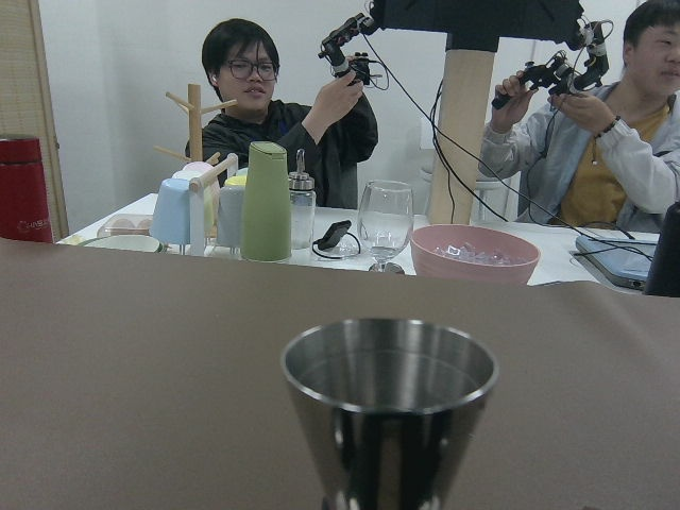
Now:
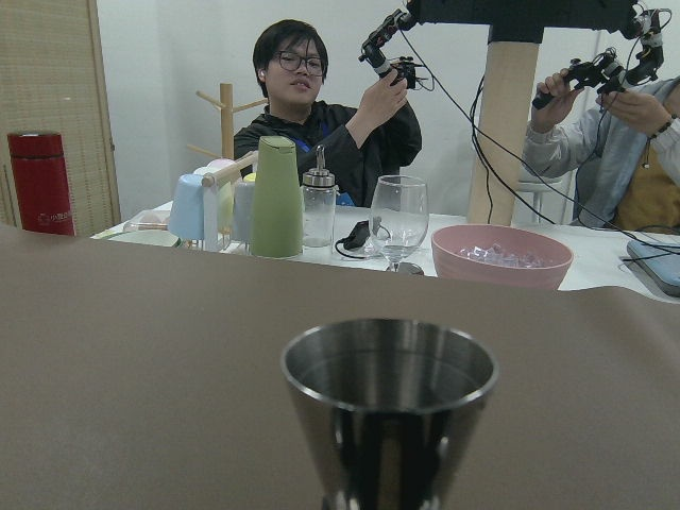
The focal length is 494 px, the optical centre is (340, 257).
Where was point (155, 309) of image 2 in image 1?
[169, 317]
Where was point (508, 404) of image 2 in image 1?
[518, 390]
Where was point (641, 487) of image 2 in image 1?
[641, 454]
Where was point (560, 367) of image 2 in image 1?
[553, 355]
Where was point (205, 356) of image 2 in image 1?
[233, 361]
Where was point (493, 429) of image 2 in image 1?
[511, 414]
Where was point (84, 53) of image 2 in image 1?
[26, 46]
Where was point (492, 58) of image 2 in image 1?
[451, 65]
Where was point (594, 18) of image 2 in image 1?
[543, 30]
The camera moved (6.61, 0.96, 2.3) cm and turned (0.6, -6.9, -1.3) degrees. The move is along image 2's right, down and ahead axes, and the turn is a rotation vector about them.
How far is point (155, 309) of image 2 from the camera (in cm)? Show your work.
Match in image 1: (169, 317)
Lens distortion: small
Without the rotation = (169, 317) rotated by (-0.6, 6.9, 1.3) degrees = (232, 317)
Shift in x = 232 - 155 = 77 px
Pixels from centre = 232 - 340 = -108 px
Depth = (focal length × move right - pixels from centre × move ahead) / shift = (494 × 6.61 - (-108) × 2.3) / 77 = (3265.34 - (-248.4)) / 77 = 3513.74 / 77 = 45.6 cm
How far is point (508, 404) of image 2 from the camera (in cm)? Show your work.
Match in image 1: (518, 390)
Lens distortion: small
Without the rotation = (518, 390) rotated by (-0.6, 6.9, 1.3) degrees = (586, 408)
Shift in x = 586 - 508 = 78 px
Pixels from centre = 586 - 340 = 246 px
Depth = (focal length × move right - pixels from centre × move ahead) / shift = (494 × 6.61 - 246 × 2.3) / 78 = (3265.34 - 565.8) / 78 = 2699.54 / 78 = 34.6 cm
